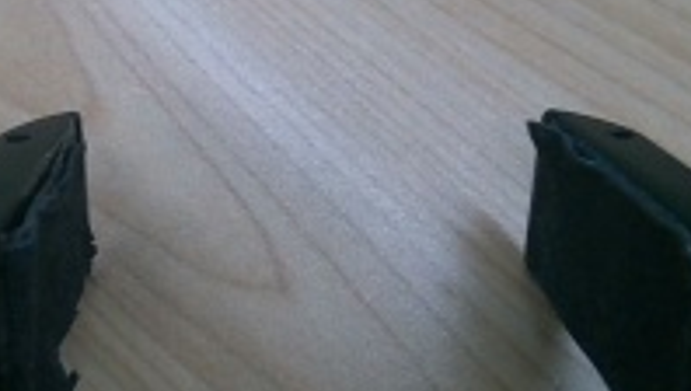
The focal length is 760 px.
What is the true 3D distance from the surface at (633, 270) to the surface at (280, 172)? -> 5.5 centimeters
Give me the direct distance from the surface at (312, 382) to the surface at (472, 71). -> 5.8 centimeters
Range to the surface at (633, 270)? -> 7.7 centimeters
Out of the surface at (312, 382) and the surface at (375, 85), which one is the farther away? -> the surface at (375, 85)
